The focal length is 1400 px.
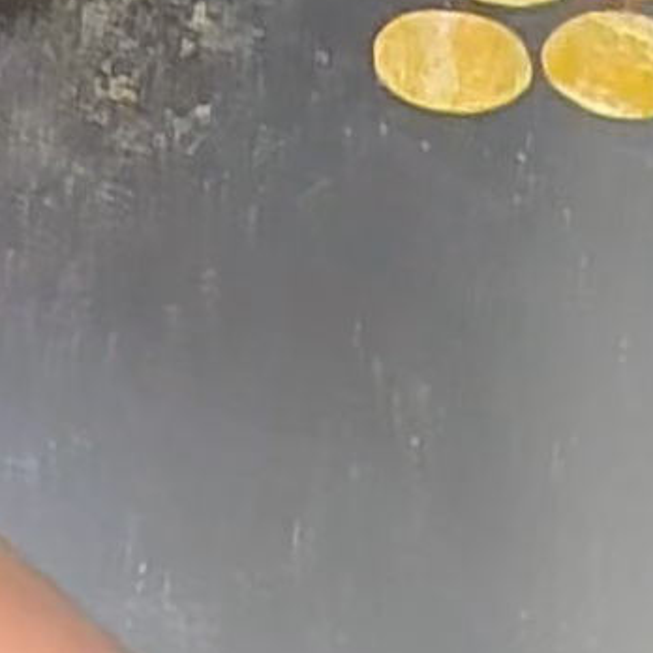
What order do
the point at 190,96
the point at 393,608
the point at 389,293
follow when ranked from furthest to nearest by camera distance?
the point at 190,96 > the point at 389,293 > the point at 393,608

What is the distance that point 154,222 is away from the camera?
70.0 centimetres

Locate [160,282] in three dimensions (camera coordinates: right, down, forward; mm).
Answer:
(-81, -21, 676)

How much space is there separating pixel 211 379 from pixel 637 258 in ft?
0.710

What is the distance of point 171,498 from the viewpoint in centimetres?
60.3

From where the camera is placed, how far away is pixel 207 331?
66.1 centimetres

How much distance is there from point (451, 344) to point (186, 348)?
124mm

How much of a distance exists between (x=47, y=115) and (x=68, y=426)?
0.691 feet

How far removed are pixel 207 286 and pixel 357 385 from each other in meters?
0.094

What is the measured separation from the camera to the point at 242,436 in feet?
2.051

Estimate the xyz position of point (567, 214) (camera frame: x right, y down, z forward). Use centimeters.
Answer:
(12.1, -5.6, 70.8)

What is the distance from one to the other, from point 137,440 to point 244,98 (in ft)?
0.736

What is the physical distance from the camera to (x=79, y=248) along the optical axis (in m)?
0.686

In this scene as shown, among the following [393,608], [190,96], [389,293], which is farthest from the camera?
[190,96]

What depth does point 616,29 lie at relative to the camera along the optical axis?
2.608 ft

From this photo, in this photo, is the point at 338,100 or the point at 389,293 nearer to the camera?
the point at 389,293

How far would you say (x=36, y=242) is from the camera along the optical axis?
69.0cm

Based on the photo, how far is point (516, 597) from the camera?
567mm

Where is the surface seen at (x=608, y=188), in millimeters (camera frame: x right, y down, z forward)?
(144, -70, 717)

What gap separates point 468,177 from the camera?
728 mm

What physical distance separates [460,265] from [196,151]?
155 mm

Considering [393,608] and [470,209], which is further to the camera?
[470,209]

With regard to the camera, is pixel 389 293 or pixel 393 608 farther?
pixel 389 293
